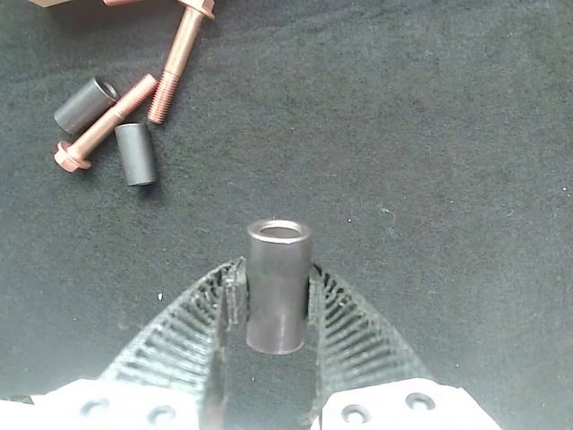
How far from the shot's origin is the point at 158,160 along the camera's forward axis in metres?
0.24

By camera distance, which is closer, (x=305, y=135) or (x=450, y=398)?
(x=450, y=398)

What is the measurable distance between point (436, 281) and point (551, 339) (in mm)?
68

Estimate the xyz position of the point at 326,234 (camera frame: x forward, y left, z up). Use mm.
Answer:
(231, -17, -11)

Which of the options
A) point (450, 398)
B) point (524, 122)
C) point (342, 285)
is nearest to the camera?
point (450, 398)

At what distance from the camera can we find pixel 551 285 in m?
0.22

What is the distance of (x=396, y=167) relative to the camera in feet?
0.73

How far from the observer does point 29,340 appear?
0.27 m

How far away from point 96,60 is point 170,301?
152 millimetres

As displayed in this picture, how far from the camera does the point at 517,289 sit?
21.8cm

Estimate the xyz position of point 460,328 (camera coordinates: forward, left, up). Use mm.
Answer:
(225, -91, -63)

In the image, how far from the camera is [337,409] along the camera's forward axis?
0.07 meters

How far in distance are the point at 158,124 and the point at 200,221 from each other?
0.06 meters

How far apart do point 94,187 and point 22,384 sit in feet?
0.48

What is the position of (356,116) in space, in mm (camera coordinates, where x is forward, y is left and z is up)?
(222, -33, 54)

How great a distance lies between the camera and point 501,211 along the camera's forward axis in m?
0.22

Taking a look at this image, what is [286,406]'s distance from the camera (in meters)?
0.25

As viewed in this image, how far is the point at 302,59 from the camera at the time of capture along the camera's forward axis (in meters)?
0.23

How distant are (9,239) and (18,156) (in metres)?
0.05

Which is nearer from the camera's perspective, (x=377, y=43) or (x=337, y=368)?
(x=337, y=368)

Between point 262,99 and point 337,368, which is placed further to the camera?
point 262,99

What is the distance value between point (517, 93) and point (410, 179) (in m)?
0.07

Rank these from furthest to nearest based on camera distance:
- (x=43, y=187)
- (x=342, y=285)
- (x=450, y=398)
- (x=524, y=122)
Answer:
(x=43, y=187)
(x=524, y=122)
(x=342, y=285)
(x=450, y=398)
